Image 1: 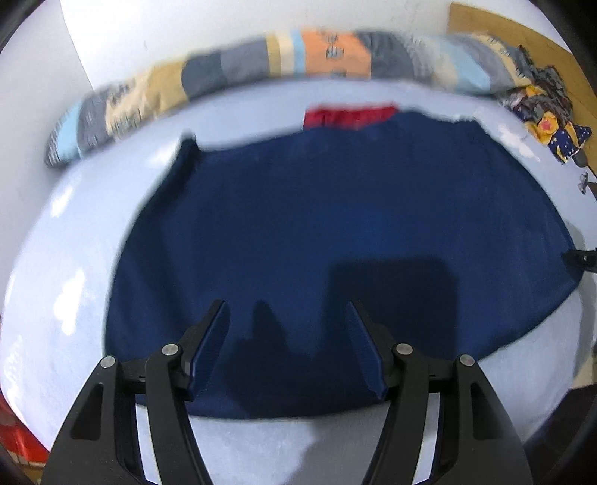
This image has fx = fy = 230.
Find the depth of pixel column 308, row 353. 130 millimetres.
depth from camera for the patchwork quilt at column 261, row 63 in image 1 409 millimetres.
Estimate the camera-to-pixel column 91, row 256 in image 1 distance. 233 millimetres.
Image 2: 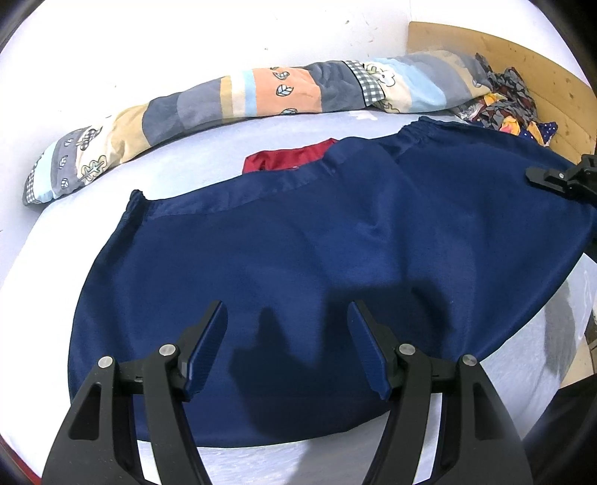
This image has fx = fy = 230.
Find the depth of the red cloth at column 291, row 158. 312 millimetres.
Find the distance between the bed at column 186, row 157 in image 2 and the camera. 428 millimetres.
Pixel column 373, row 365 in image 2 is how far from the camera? 70 millimetres.
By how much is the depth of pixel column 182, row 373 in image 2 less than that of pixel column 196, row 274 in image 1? 114 millimetres.
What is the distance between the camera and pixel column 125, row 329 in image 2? 165 millimetres.
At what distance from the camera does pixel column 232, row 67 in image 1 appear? 405 millimetres.
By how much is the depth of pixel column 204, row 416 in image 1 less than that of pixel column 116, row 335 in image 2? 35 millimetres.
